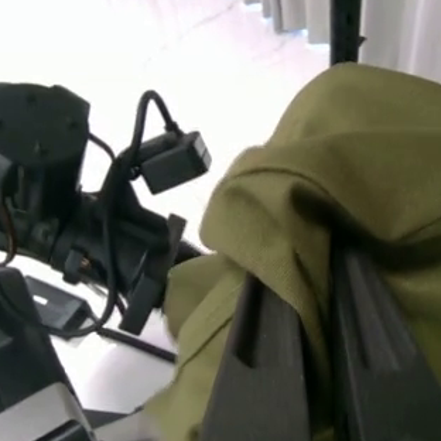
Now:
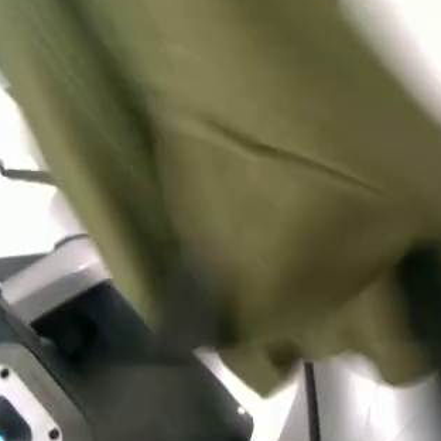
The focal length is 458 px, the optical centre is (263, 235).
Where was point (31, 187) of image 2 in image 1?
[115, 343]
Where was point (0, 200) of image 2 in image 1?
[86, 349]
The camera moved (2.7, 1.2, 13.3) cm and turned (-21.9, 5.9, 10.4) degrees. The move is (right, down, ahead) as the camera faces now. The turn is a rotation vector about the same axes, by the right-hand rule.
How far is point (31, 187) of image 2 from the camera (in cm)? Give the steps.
Same point in image 1: (115, 343)
Lens distortion: small
Without the rotation = (115, 343) rotated by (21.9, -5.9, -10.4) degrees = (72, 197)
Disparity in x = 72 - 31 = 41 px
Pixels from centre = 72 - 263 = -191 px
Depth = (focal length * move right - pixels from centre * move ahead) / disparity = (458 * 2.7 - (-191) * 13.3) / 41 = (1236.6 - (-2540.3)) / 41 = 3776.9 / 41 = 92.1 cm
